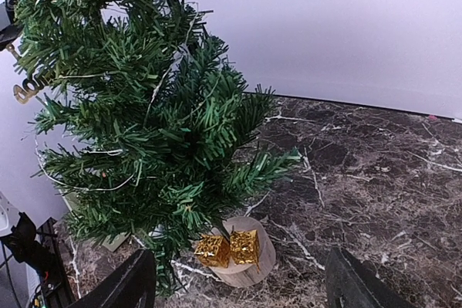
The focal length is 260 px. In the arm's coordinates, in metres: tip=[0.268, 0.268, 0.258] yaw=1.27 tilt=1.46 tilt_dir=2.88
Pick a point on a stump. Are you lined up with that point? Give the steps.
Stump: at (239, 275)
Spot straight below the gripper: below the image
Gap right in the image ≈ -0.074 m
Gap up in the image ≈ 0.106 m
Image right, in the arm's axes = (cos(yaw), sin(yaw)) = (cos(1.27), sin(1.27)) = (0.296, 0.955)
Image up, in the arm's axes = (-sin(yaw), cos(yaw)) = (-0.955, 0.296)
Move = gap right × image right + gap up × image up = -0.074 × (0.296, 0.955) + 0.106 × (-0.955, 0.296) = (-0.123, -0.039) m
New position = tip + move = (0.268, 0.268) + (-0.123, -0.039) = (0.145, 0.229) m
Length of the move = √((-0.123)² + (-0.039)²) = 0.129 m
Lined up (within 0.02 m)? 0.129 ≥ 0.02, so no
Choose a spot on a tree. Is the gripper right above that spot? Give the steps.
Tree: at (156, 106)
Spot straight below the gripper: below the image
Gap right in the image ≈ -0.046 m
Gap up in the image ≈ 0.099 m
Image right, in the arm's axes = (cos(yaw), sin(yaw)) = (cos(1.27), sin(1.27)) = (0.296, 0.955)
Image up, in the arm's axes = (-sin(yaw), cos(yaw)) = (-0.955, 0.296)
Move = gap right × image right + gap up × image up = -0.046 × (0.296, 0.955) + 0.099 × (-0.955, 0.296) = (-0.108, -0.015) m
New position = tip + move = (0.268, 0.268) + (-0.108, -0.015) = (0.160, 0.253) m
Length of the move = √((-0.108)² + (-0.015)²) = 0.109 m
Lined up (within 0.02 m)? 0.109 ≥ 0.02, so no
